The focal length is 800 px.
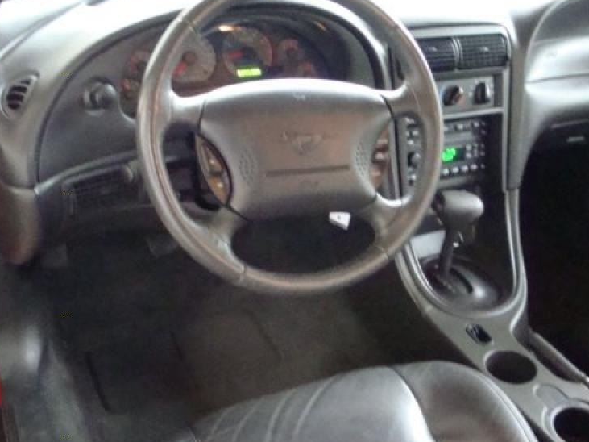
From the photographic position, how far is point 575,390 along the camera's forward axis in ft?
4.74

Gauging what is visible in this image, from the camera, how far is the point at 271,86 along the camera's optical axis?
116 cm

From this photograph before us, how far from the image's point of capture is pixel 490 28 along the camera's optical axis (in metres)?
1.65

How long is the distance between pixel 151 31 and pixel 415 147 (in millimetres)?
587

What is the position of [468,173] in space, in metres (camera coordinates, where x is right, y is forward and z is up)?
(0.38, 1.76, 0.11)

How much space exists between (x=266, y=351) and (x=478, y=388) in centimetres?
80

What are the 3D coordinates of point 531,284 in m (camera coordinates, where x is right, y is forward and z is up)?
(0.67, 2.24, -0.18)

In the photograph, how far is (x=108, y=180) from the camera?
1439 mm

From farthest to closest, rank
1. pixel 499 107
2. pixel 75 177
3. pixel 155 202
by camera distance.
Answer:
1. pixel 499 107
2. pixel 75 177
3. pixel 155 202

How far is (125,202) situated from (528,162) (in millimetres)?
1248

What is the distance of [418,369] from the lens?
4.20ft

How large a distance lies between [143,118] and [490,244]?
1024mm

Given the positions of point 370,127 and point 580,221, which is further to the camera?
point 580,221

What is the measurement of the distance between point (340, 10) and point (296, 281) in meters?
0.54

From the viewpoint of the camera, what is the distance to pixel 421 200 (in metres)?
1.20

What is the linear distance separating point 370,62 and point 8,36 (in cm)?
63

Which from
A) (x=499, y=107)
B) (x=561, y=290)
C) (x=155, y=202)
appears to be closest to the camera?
(x=155, y=202)

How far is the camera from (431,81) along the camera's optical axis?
4.01ft

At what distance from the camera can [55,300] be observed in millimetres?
1825

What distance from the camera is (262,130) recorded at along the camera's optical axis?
3.76ft

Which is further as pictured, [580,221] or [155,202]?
[580,221]

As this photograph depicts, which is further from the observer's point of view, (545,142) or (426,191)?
(545,142)

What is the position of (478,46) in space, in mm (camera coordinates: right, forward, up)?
(377, 1632, 358)
